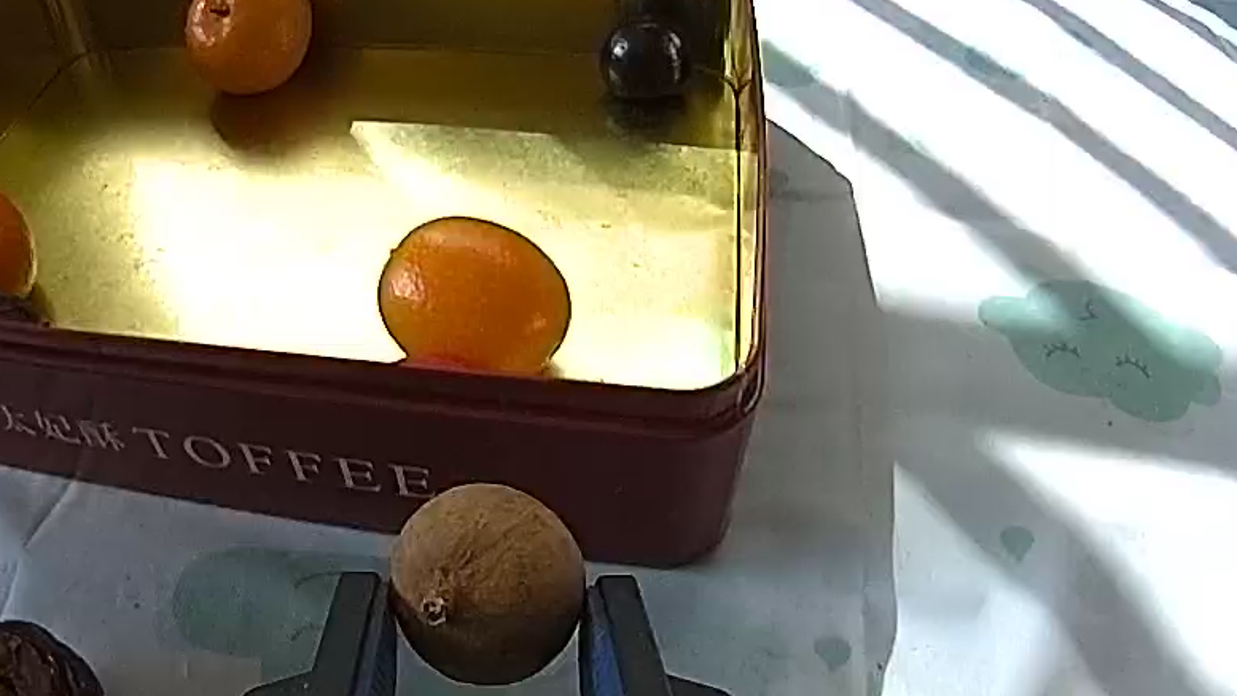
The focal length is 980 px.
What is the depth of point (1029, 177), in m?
0.258
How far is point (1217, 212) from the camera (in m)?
0.246
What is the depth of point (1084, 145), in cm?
26.9
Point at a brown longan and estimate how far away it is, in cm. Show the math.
Position in the image: (487, 582)
Edges: (487, 484), (487, 685)
Size in pixels = 685 - 484 = 201 px
Actual size ≈ 2.4 cm
Distance = focal length × actual size / size in pixels = 980 × 2.4 / 201 = 11.7 cm
